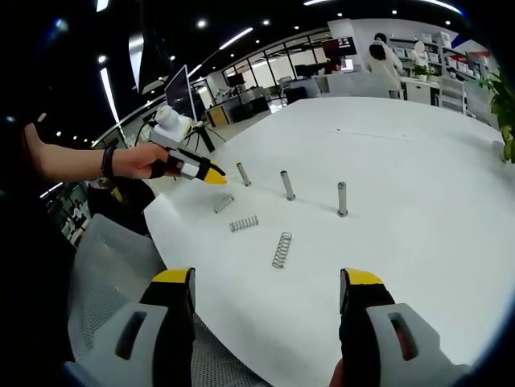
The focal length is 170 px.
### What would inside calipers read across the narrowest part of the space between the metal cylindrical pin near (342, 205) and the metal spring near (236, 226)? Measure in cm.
approx. 13.7 cm

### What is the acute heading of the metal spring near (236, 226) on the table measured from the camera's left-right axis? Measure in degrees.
approx. 7°

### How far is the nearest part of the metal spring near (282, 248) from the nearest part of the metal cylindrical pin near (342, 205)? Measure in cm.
approx. 8.0 cm

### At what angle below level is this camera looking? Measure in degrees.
approx. 34°

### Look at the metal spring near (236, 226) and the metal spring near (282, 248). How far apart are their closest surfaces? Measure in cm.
approx. 5.7 cm

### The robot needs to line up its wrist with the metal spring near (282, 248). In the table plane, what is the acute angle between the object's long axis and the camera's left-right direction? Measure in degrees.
approx. 68°

